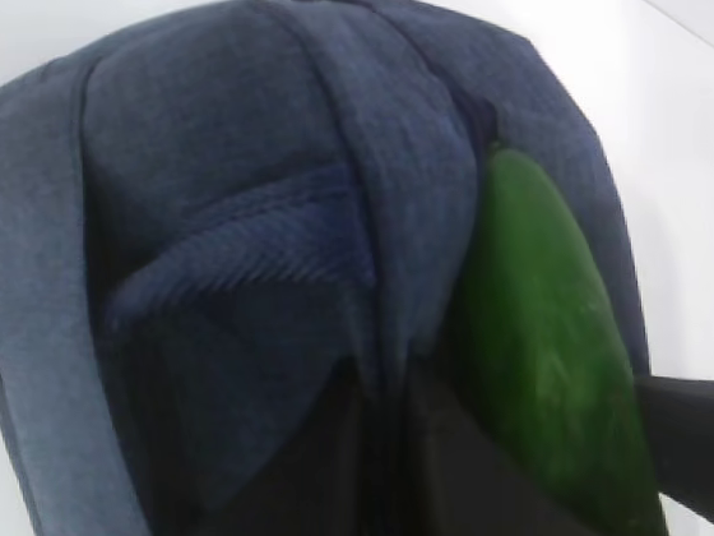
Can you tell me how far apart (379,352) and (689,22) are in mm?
613

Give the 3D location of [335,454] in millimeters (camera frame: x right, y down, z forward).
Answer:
(-3, 25, 84)

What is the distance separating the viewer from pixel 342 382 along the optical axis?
0.104m

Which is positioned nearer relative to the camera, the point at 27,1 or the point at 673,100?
the point at 27,1

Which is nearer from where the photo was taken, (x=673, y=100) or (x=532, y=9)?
(x=532, y=9)

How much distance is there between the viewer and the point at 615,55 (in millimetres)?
510

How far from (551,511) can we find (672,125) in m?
0.575

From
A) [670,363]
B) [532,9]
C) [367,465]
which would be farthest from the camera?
[670,363]

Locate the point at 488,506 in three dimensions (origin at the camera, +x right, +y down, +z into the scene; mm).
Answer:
(15, 27, 72)

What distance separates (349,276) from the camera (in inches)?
3.78

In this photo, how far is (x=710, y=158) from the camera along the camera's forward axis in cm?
59.6

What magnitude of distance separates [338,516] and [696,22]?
2.116 ft

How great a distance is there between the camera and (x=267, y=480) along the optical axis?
0.259ft

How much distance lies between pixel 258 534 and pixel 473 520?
2.3 centimetres

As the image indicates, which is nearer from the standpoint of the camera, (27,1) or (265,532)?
(265,532)

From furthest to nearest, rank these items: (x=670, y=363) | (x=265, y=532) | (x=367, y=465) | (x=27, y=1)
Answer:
(x=670, y=363) > (x=27, y=1) > (x=367, y=465) > (x=265, y=532)

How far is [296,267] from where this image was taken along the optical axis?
98 mm

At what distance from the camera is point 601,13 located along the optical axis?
503mm

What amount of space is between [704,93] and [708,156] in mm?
62

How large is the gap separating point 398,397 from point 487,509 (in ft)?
0.093

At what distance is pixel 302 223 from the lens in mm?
99

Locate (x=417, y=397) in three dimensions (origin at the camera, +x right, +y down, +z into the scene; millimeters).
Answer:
(10, 20, 99)

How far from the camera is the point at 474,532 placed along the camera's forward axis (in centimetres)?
6.7
